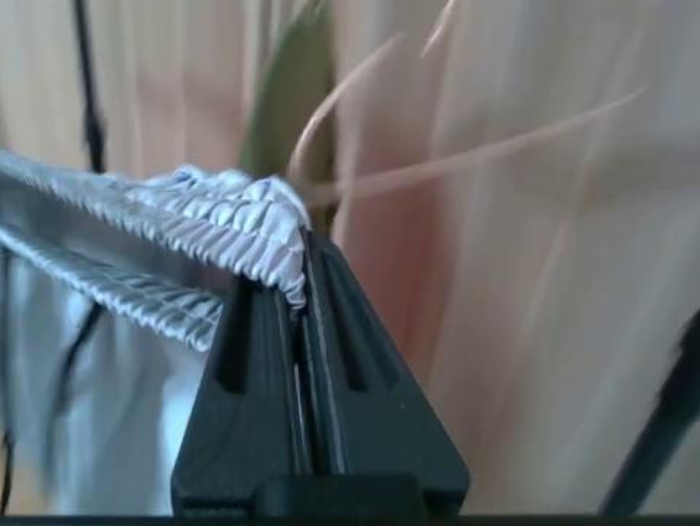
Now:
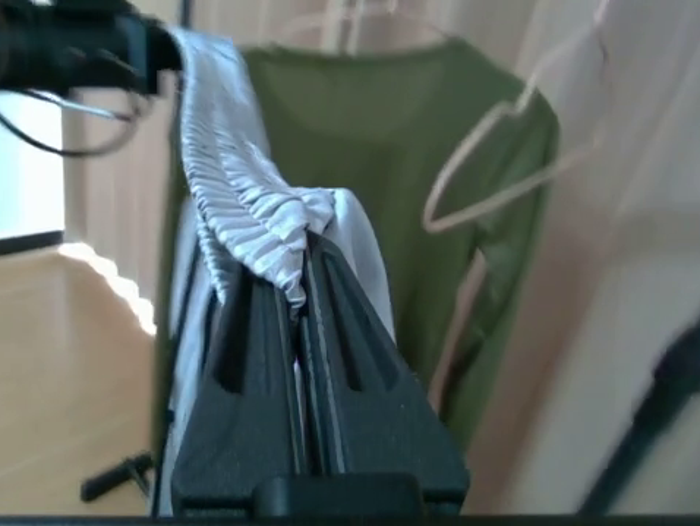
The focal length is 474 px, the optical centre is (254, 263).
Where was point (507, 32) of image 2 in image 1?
out of view
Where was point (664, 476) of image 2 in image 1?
hidden
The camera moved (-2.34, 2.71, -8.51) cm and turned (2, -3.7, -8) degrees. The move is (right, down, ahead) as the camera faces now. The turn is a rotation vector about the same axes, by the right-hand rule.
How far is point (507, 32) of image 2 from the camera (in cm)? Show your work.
Match in image 1: out of view, so can't triangulate
Depth: about 60.1 cm
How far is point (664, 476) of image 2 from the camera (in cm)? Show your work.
Match in image 1: hidden, so can't triangulate
Depth: about 64.4 cm
